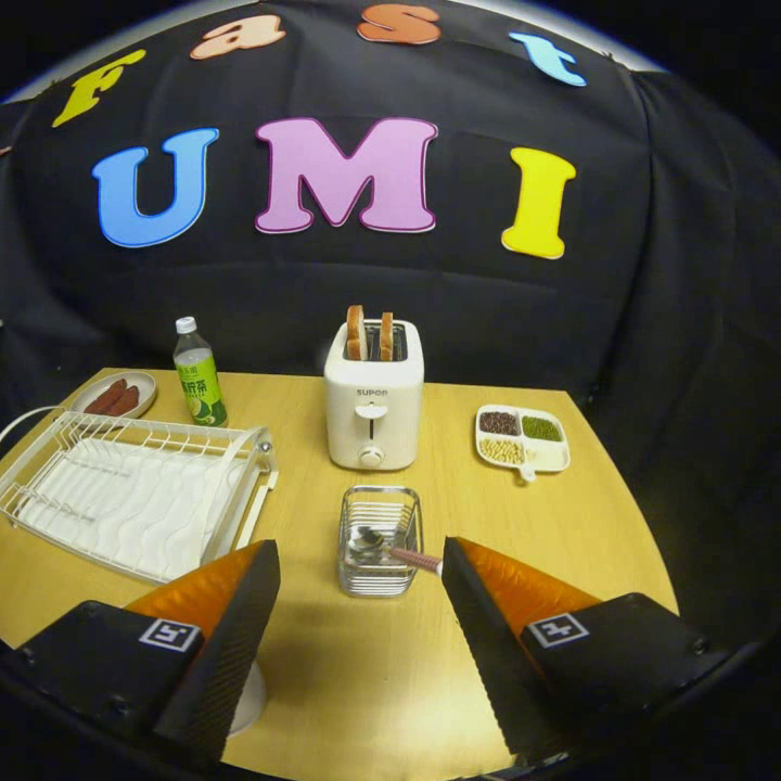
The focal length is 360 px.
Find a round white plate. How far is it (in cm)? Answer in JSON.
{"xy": [136, 378], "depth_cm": 64.9}
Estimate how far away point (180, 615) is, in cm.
7.8
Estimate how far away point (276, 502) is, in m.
0.418
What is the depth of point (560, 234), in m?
0.594
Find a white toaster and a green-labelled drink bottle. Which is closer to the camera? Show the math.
White toaster: pixel (372, 386), depth ≈ 40.0 cm
Green-labelled drink bottle: pixel (194, 359), depth ≈ 46.5 cm
Compare the depths: 40.0 < 46.5
Closer to the camera: white toaster
